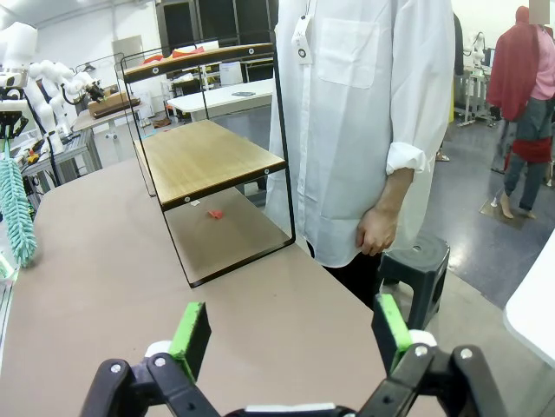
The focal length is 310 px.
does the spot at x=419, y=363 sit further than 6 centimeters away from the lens yes
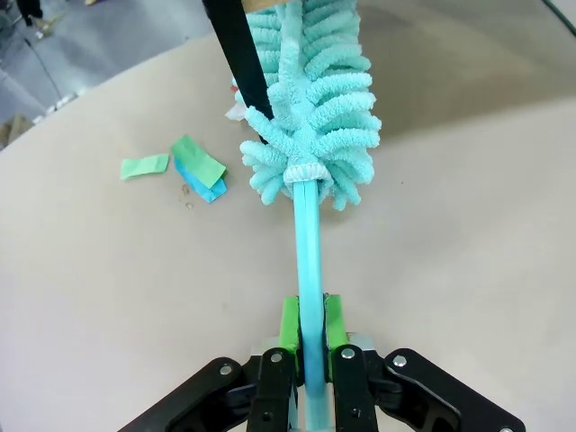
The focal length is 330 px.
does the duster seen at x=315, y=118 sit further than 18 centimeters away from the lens no
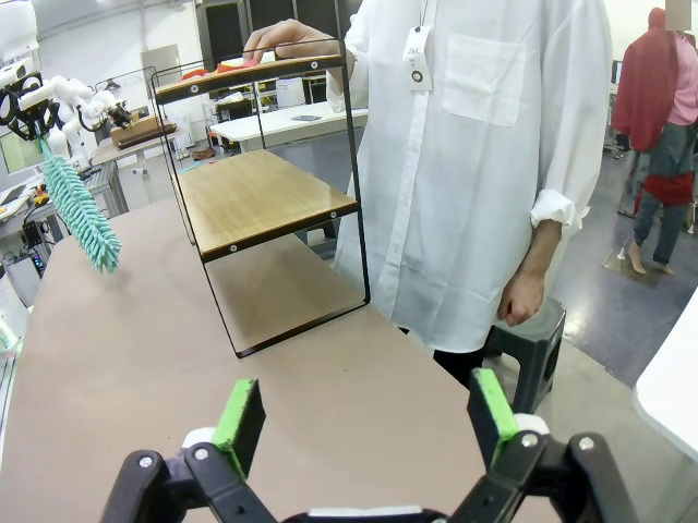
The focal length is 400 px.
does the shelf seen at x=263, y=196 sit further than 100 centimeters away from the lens no
